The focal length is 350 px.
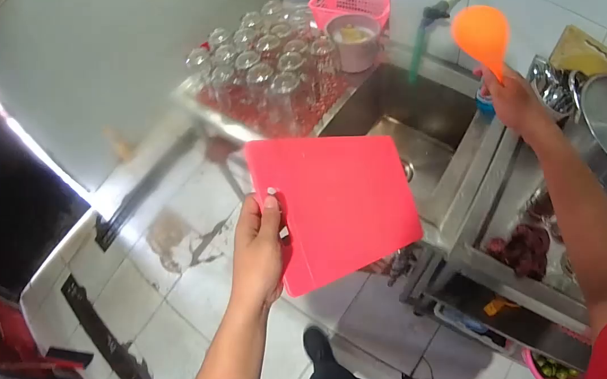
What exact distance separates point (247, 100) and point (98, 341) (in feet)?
5.336

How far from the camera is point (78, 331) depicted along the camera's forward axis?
64.12 inches

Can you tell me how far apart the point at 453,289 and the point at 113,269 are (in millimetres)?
1817

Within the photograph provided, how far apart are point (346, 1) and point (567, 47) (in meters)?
0.839

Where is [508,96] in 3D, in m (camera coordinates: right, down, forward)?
(0.259, -0.119, 0.380)

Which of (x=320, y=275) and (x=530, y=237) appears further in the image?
(x=530, y=237)

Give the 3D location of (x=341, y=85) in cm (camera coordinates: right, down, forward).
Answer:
(11.2, -32.1, 103.6)

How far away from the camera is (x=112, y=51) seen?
1757 millimetres

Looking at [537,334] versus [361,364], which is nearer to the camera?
[537,334]

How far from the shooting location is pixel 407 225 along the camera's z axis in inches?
23.42

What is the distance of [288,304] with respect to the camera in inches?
65.10

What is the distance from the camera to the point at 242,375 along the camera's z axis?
37.4 centimetres

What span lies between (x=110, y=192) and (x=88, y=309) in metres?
0.799

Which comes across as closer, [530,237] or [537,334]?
[530,237]

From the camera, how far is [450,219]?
0.752 meters

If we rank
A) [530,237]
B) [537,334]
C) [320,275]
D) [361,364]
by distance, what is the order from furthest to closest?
[361,364], [537,334], [530,237], [320,275]

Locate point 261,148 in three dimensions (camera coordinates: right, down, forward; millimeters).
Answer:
(-54, -52, 445)

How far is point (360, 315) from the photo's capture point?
1.495 m

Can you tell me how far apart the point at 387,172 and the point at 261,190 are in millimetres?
254

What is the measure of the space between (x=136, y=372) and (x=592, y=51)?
2281mm

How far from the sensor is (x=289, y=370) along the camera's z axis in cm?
137.2

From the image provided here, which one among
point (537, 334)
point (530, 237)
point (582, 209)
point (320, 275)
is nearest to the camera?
point (582, 209)

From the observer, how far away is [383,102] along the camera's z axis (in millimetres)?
1224
